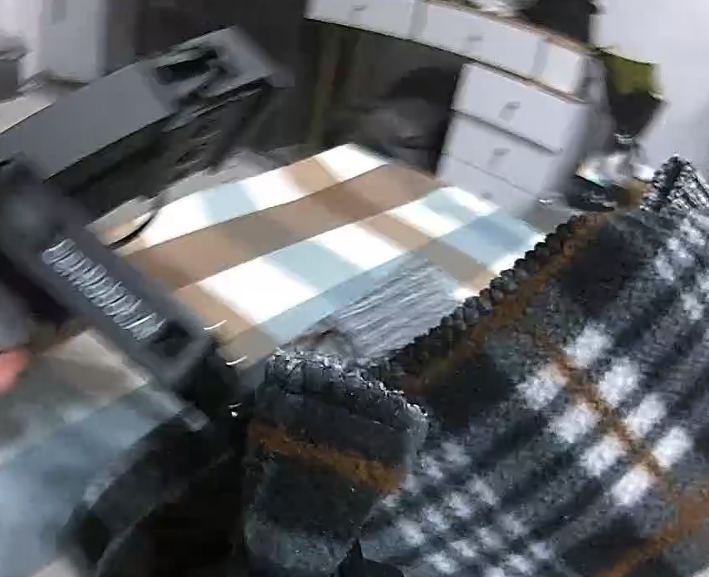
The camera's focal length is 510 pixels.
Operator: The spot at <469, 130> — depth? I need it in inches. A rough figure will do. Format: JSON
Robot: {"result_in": 56}
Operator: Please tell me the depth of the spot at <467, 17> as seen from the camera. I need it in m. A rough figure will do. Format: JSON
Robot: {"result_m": 1.29}
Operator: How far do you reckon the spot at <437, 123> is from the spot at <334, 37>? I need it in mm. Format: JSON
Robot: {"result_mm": 476}
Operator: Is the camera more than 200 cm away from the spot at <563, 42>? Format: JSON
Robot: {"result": false}
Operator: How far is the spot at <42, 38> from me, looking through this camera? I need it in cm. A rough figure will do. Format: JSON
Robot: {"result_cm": 238}
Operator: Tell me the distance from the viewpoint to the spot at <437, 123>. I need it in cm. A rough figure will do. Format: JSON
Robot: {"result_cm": 158}
